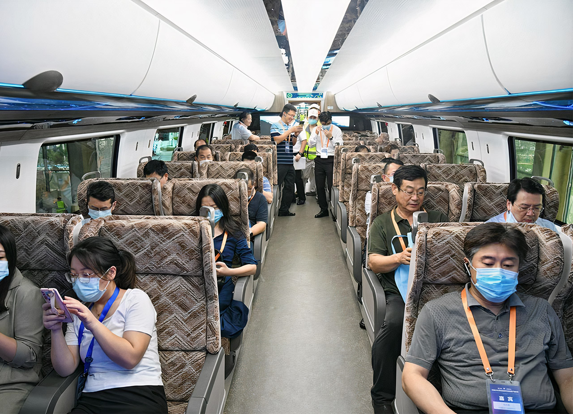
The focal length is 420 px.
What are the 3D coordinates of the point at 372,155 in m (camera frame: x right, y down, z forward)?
(1.30, -0.79, 6.31)

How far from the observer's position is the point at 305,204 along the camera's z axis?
938 centimetres

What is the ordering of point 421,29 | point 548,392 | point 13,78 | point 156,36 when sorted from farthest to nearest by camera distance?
point 421,29, point 156,36, point 13,78, point 548,392

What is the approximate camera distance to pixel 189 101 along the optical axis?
568 centimetres

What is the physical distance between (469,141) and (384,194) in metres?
4.00

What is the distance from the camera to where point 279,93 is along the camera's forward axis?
1755cm

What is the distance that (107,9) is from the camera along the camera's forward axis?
7.88 feet

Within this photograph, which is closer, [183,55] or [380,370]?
[380,370]

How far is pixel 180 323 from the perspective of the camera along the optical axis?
228cm

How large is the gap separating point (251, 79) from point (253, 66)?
4.88ft

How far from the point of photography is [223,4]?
3.34m

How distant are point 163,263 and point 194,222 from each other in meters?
0.28

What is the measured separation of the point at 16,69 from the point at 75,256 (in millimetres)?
1045

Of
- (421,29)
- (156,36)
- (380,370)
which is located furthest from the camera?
(421,29)

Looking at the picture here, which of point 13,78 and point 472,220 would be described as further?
point 472,220

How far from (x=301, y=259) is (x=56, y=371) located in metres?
4.06

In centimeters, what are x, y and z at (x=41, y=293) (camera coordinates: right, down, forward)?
(-119, 42, 203)

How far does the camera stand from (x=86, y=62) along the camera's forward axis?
265 cm

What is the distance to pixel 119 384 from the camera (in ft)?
6.35

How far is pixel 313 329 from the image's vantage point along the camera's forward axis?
155 inches

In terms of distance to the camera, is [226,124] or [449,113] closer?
[449,113]

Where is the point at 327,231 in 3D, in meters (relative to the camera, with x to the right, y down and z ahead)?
(0.70, 0.42, 7.14)

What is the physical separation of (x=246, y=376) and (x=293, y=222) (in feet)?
15.3
